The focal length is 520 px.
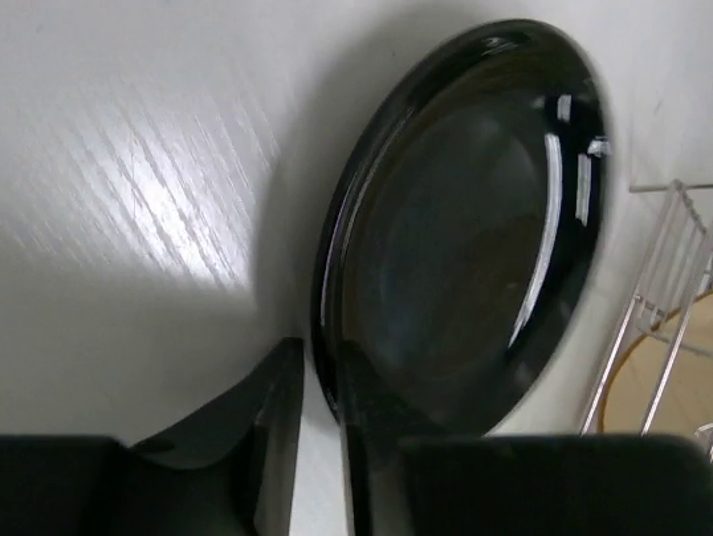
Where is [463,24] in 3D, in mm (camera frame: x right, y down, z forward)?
(34, -77, 168)

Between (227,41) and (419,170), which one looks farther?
(419,170)

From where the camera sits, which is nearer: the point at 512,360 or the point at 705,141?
the point at 512,360

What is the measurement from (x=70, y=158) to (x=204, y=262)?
37mm

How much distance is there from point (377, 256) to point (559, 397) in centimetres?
20.3

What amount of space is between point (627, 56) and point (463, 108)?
0.144 m

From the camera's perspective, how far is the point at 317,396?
0.536 ft

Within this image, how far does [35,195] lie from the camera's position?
9.6 centimetres

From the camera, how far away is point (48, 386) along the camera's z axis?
10.5 cm

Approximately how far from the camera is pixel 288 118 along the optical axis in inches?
5.18

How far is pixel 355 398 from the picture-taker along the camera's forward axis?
0.311 feet

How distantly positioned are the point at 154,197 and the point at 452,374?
0.130 meters

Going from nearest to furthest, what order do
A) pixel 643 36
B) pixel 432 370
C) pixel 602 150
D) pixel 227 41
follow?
pixel 227 41 < pixel 432 370 < pixel 602 150 < pixel 643 36

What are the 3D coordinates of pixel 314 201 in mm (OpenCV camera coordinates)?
(-12, -18, 143)

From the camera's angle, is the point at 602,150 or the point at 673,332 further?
the point at 673,332

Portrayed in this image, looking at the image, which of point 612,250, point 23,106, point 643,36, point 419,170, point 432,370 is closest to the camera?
point 23,106

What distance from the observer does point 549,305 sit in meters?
0.225

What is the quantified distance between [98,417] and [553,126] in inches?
6.97

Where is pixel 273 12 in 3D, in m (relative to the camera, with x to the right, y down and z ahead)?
(-0.019, -0.059, 0.122)

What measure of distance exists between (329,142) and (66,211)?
0.069 m

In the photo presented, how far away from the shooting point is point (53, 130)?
0.315ft

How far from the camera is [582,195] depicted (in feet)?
0.715

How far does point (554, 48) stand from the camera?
6.84 inches
